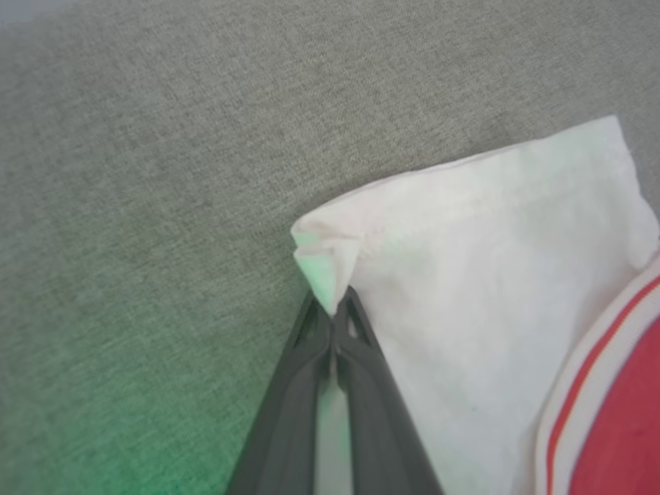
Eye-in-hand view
The estimated depth of the surface at 185,368 from the camera is 3.8 in.
The actual distance between the surface at 93,138 and the green glow at 125,441 is close to 3.5 in.
The distance separating the surface at 229,177 and the white sleeve at 489,275 is roughly 3.5 in.
In camera coordinates, the surface at 64,355 has a depth of 3.6 in.
